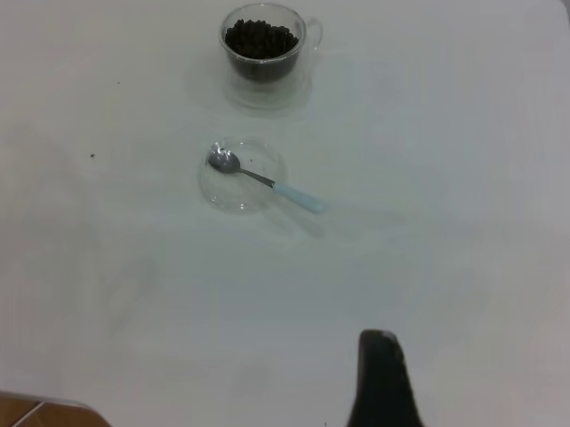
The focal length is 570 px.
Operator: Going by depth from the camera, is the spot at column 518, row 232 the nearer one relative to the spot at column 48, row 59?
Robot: Yes.
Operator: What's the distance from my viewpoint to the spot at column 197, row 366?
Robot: 0.465 metres.
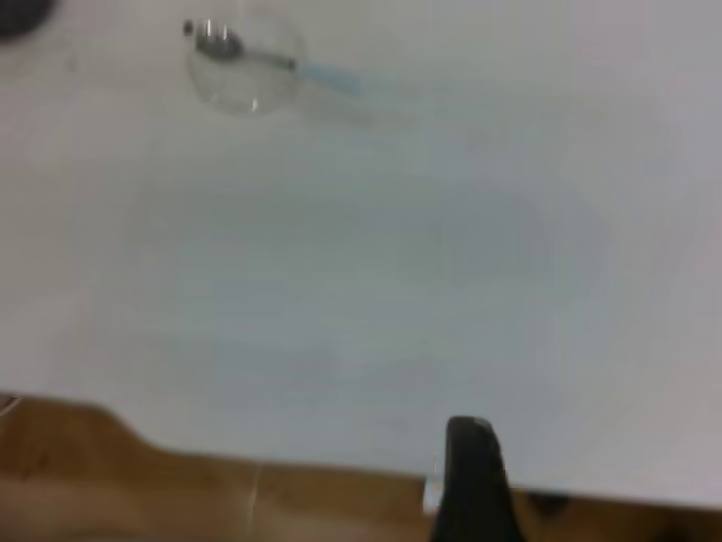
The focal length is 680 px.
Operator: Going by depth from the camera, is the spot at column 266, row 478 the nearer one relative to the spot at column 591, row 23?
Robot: No.
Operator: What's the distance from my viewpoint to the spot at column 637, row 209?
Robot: 0.482 metres.
